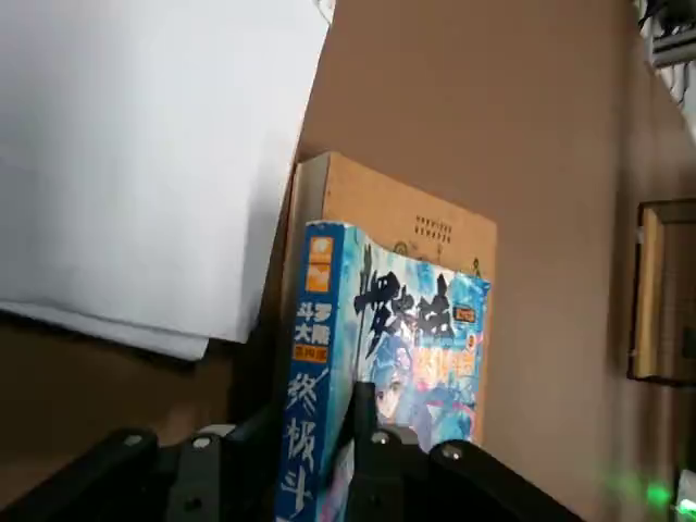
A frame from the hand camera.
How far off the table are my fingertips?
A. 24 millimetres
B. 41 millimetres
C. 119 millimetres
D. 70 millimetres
B. 41 millimetres
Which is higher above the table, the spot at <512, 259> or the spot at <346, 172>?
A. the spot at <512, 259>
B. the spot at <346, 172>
B. the spot at <346, 172>
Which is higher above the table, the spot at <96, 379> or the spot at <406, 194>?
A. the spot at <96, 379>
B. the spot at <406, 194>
B. the spot at <406, 194>
